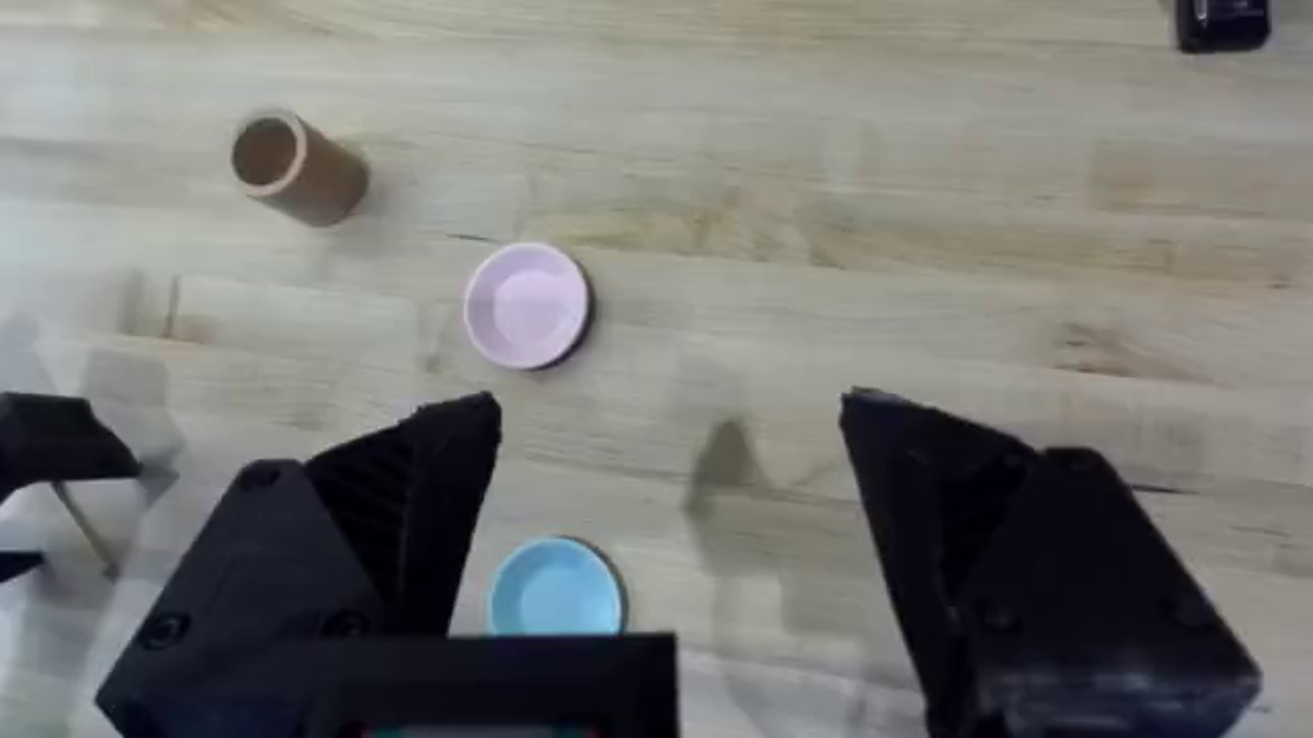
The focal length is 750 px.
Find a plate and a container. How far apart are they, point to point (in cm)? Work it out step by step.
Plate: pixel (530, 304), depth: about 46.4 cm
Container: pixel (298, 169), depth: about 44.9 cm
Offset across the image: about 15.8 cm
Depth offset = 46.4 - 44.9 = 1.5 cm
Straight-line distance = sqrt(offset across the image^2 + depth offset^2) = sqrt(15.8^2 + 1.5^2) = 15.9 cm
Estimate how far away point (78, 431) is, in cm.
45.6
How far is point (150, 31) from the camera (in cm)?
55.8
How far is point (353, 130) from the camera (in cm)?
51.3
